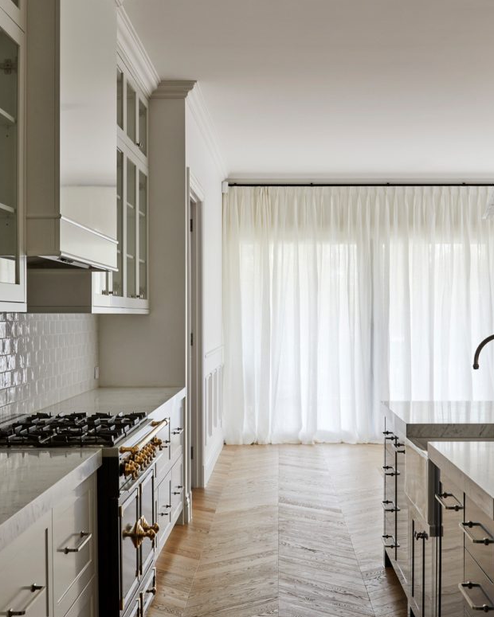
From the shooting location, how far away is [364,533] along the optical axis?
4.44 meters

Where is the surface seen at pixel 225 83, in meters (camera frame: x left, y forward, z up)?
(0.13, 4.58, 1.38)

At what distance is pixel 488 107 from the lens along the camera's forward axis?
16.8 feet

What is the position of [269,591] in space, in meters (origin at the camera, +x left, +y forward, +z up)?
(-0.11, 3.50, -1.34)

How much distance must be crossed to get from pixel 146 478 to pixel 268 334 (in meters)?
4.41

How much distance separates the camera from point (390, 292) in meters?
7.40

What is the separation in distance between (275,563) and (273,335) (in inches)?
143

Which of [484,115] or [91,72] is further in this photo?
[484,115]

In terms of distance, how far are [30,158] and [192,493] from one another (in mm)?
3506

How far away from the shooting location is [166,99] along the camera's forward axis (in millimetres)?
4585

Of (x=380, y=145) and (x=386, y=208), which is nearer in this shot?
(x=380, y=145)

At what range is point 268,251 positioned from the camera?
739 cm

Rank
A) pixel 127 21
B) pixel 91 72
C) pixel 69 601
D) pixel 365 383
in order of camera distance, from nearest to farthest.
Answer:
pixel 69 601 → pixel 91 72 → pixel 127 21 → pixel 365 383

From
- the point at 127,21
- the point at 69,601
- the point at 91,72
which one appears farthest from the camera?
the point at 127,21

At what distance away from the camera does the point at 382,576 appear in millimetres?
3700

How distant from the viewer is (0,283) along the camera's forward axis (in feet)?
7.06

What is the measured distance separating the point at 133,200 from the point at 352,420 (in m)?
4.06

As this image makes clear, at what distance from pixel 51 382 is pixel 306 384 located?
4100 mm

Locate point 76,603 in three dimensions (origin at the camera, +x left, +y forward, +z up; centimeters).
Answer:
(52, 224, -89)

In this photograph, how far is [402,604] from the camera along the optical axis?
3334 millimetres

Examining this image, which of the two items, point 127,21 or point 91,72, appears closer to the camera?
point 91,72

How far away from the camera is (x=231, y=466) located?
6288 millimetres

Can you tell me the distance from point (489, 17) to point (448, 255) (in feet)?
13.5
